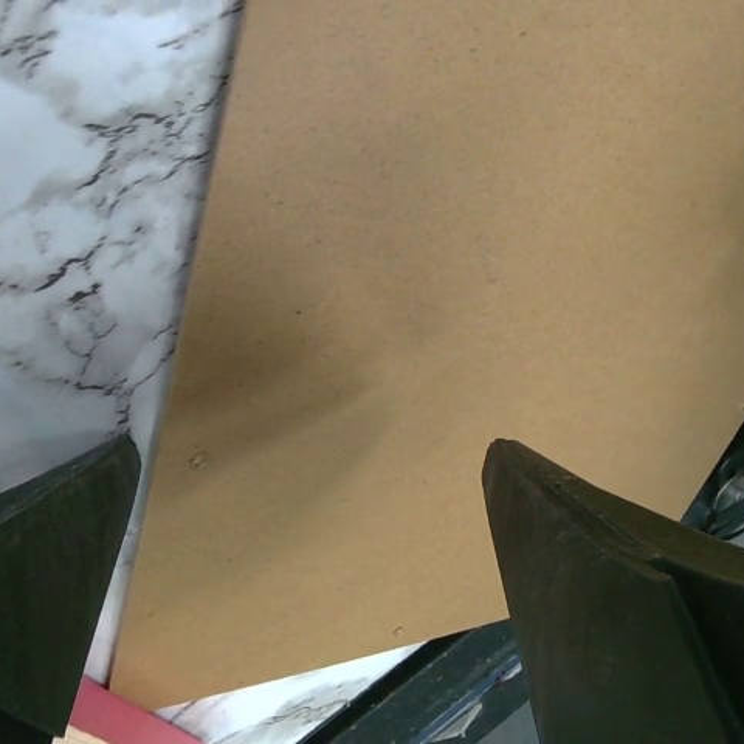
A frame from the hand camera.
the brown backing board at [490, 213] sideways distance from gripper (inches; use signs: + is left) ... -1.9
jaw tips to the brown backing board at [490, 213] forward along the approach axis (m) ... 0.062
